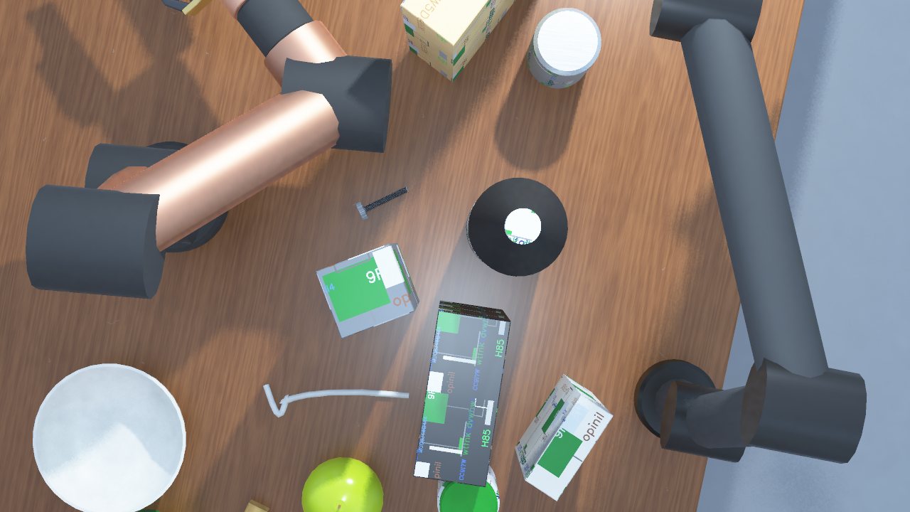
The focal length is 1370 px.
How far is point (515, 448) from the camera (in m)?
1.45
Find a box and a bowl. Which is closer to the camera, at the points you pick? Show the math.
Box: pixel (561, 436), depth ≈ 125.8 cm
Bowl: pixel (109, 439), depth ≈ 145.1 cm
Compare the depths: 125.8 < 145.1
Answer: box
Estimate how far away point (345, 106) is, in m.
1.25
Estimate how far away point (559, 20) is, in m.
1.33
